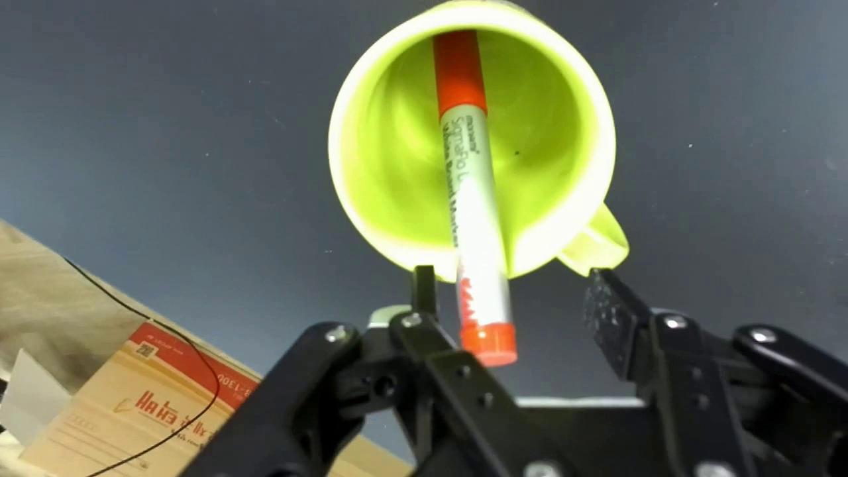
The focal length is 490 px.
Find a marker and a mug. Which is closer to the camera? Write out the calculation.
Marker: pixel (474, 193), depth ≈ 16.1 cm
Mug: pixel (543, 126), depth ≈ 21.9 cm
Depths: 16.1 < 21.9
Answer: marker
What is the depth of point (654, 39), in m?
0.21
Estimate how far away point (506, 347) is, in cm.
14.1
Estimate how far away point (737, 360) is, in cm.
11.6
